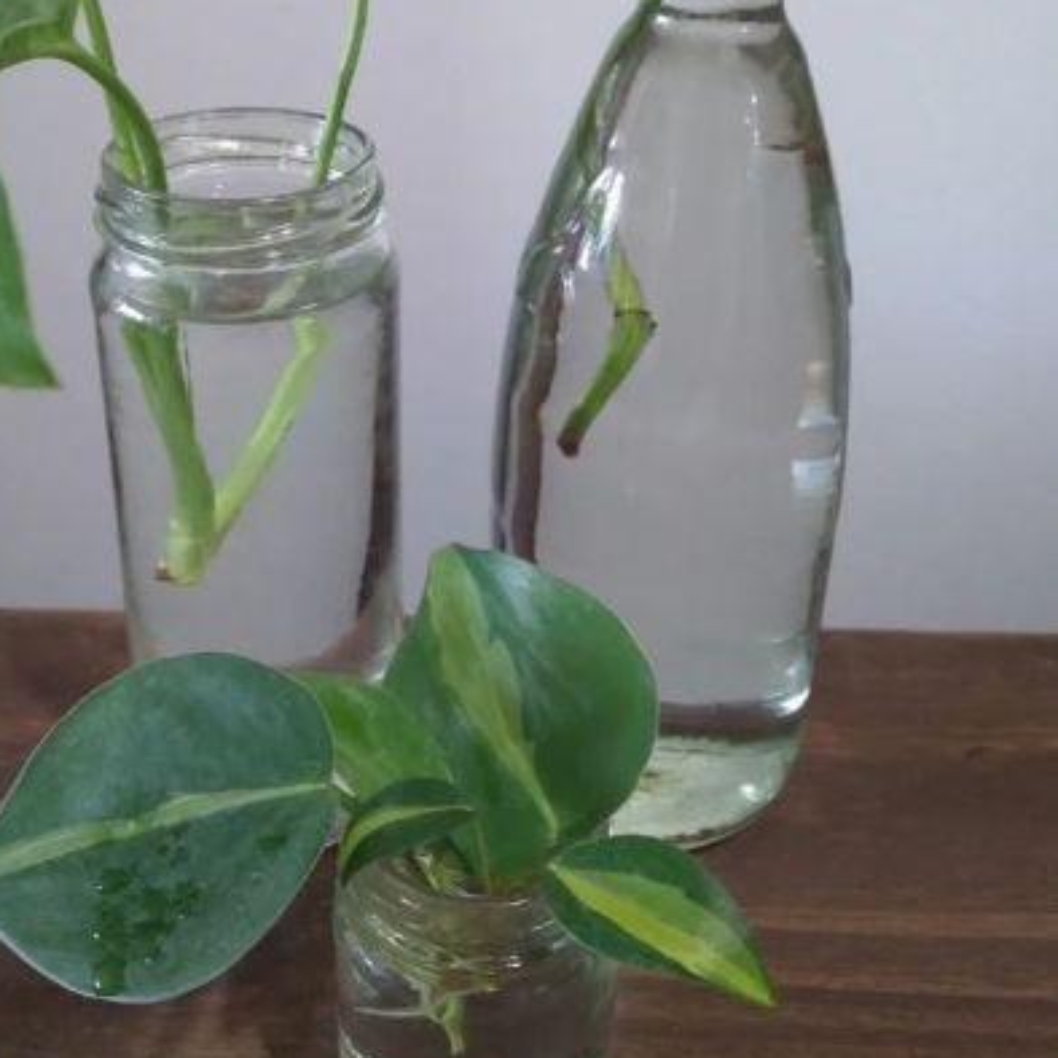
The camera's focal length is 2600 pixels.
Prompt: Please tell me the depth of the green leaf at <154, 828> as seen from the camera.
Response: approx. 51.4 cm

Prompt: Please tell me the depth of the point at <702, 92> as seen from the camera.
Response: approx. 61.4 cm

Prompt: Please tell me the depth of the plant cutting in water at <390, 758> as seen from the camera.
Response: approx. 55.5 cm

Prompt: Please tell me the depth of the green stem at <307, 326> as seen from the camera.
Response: approx. 62.0 cm

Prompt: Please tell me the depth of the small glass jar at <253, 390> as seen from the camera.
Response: approx. 63.5 cm

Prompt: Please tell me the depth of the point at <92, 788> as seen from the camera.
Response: approx. 51.5 cm

